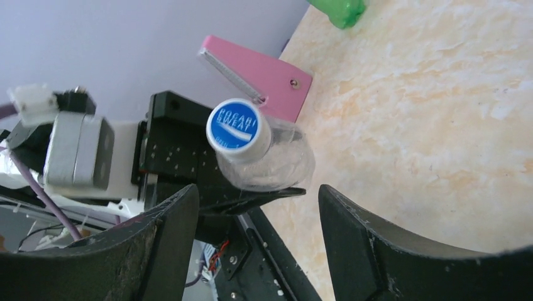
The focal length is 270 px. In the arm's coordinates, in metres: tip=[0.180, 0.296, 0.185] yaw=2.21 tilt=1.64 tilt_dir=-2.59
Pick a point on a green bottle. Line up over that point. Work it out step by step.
Green bottle: at (350, 12)
Spot straight below the gripper: (423, 272)
Gap right in the image ≈ 0.075 m (measured in the arm's xy plane; from this camera angle, the point appears left of the landing spot)
Gap up in the image ≈ 0.410 m
Image right, in the arm's axes = (cos(yaw), sin(yaw)) = (cos(2.21), sin(2.21)) = (-0.597, 0.803)
Image up, in the arm's axes = (-sin(yaw), cos(yaw)) = (-0.803, -0.597)
Move = gap right × image right + gap up × image up = 0.075 × (-0.597, 0.803) + 0.410 × (-0.803, -0.597) = (-0.374, -0.185) m
New position = tip + move = (0.180, 0.296) + (-0.374, -0.185) = (-0.194, 0.111) m
Length of the move = √((-0.374)² + (-0.185)²) = 0.417 m
Lined up before the move (within 0.02 m)? 0.417 ≥ 0.02, so no
